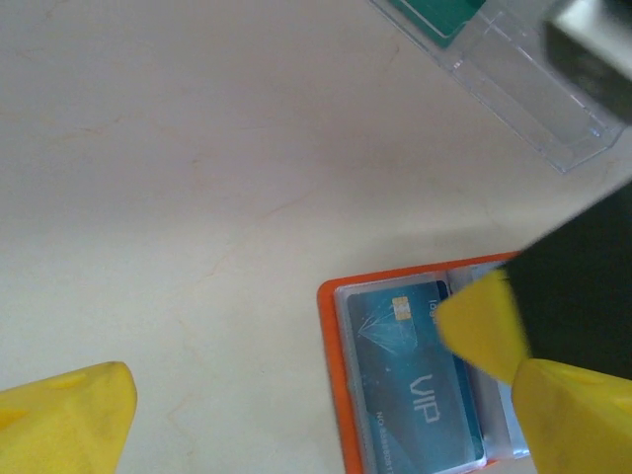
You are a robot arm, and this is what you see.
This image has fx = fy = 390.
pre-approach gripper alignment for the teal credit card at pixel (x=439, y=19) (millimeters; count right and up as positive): 74, 90
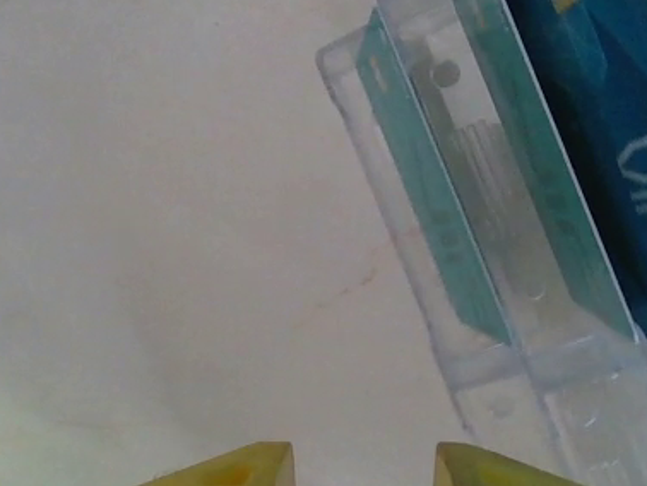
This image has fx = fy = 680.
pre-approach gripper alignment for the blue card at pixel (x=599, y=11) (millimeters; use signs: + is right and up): 41, 54
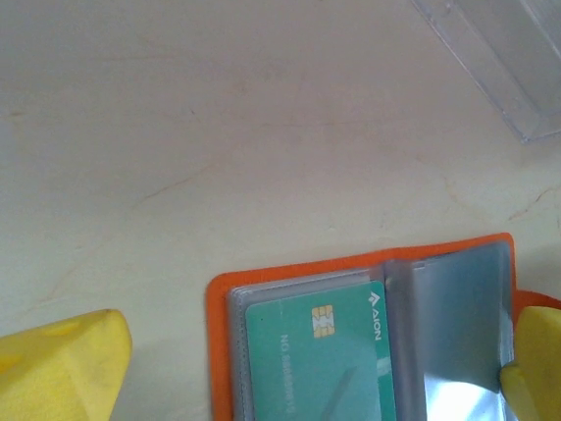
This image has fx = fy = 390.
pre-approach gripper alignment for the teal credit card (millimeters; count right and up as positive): 0, -41
